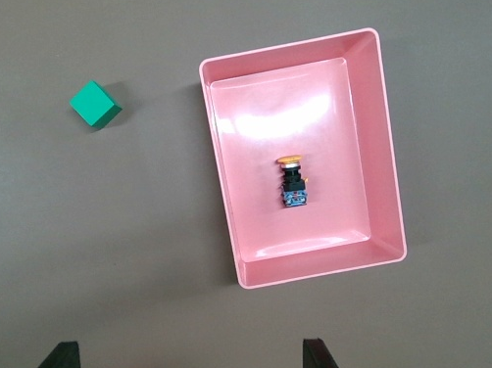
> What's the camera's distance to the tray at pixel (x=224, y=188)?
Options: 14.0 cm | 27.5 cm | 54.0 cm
54.0 cm
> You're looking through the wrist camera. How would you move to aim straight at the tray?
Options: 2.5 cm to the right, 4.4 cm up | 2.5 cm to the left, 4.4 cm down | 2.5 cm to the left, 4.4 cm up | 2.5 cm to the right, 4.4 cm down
2.5 cm to the right, 4.4 cm up
